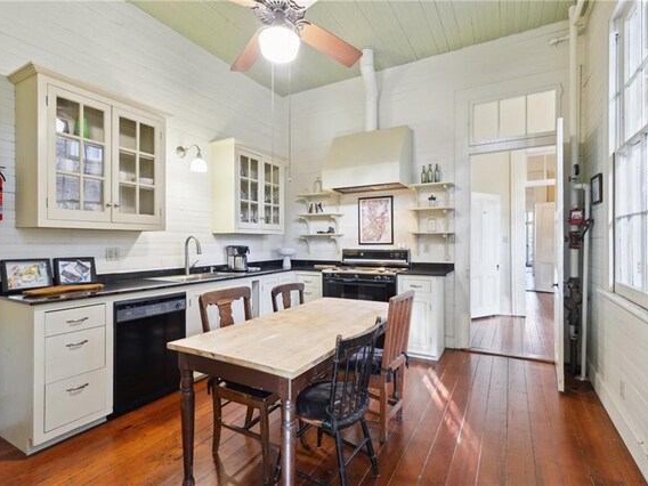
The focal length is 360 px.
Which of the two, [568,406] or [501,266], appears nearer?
[568,406]

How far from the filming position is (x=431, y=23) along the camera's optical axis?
3.81m

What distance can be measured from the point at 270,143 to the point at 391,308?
3.97 meters

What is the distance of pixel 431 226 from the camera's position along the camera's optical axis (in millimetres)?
4520

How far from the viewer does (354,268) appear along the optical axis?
458 cm

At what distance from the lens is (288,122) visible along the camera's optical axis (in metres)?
5.53

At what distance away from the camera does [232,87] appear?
15.0 feet

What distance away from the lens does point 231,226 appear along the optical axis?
4.14m

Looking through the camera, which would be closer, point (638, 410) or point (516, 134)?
point (638, 410)

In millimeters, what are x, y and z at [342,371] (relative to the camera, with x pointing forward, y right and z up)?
(2368, 123, -850)

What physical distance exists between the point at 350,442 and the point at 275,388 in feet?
3.42

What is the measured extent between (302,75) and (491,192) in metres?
3.76

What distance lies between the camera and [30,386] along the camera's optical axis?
7.17 ft

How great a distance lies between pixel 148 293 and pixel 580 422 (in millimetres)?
3359

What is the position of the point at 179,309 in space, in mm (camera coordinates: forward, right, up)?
(3106, -1267, -585)

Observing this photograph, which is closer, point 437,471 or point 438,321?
point 437,471

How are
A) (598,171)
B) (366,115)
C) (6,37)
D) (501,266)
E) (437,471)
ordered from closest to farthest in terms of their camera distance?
(437,471) → (6,37) → (598,171) → (366,115) → (501,266)

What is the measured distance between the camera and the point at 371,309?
8.90 ft

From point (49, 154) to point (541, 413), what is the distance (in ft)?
13.2

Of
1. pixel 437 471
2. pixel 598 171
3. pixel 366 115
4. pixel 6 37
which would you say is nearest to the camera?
pixel 437 471

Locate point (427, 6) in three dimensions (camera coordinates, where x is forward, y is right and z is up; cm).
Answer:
(353, 101, 233)

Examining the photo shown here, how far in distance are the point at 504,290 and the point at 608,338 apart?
11.5ft

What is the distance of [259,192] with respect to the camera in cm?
456
